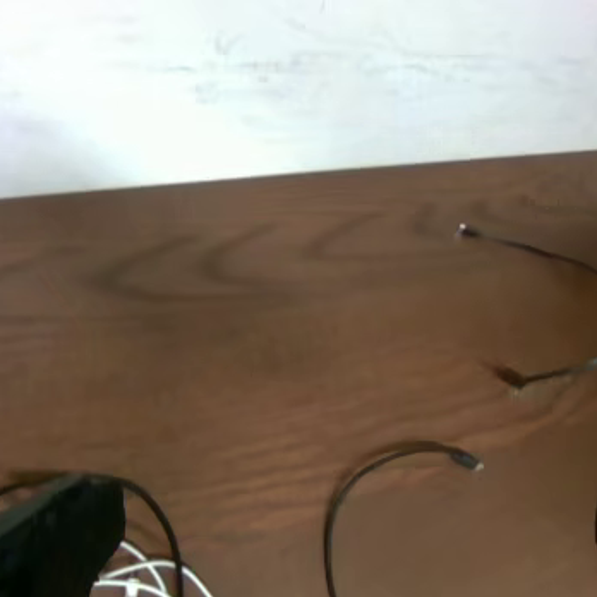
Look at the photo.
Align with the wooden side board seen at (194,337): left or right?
Left
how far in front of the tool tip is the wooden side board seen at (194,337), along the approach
363 millimetres
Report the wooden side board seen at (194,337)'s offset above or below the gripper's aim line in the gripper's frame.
Down: 168 millimetres
